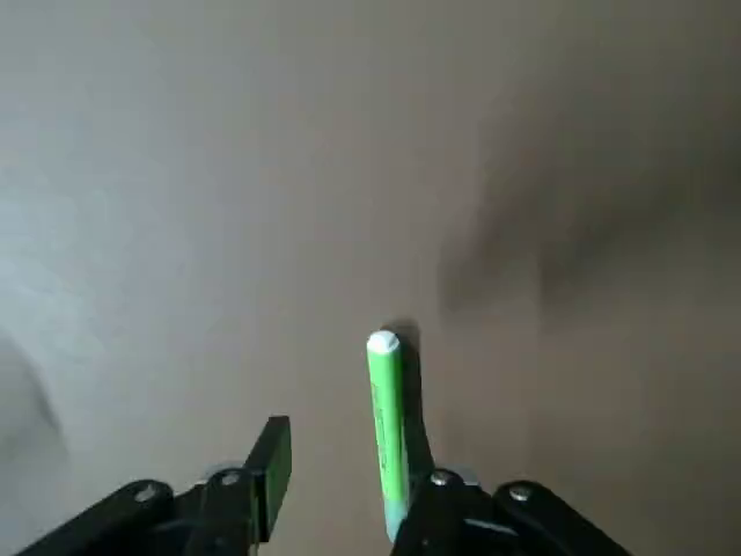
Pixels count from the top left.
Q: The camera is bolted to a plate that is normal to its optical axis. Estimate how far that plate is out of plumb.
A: ~69°
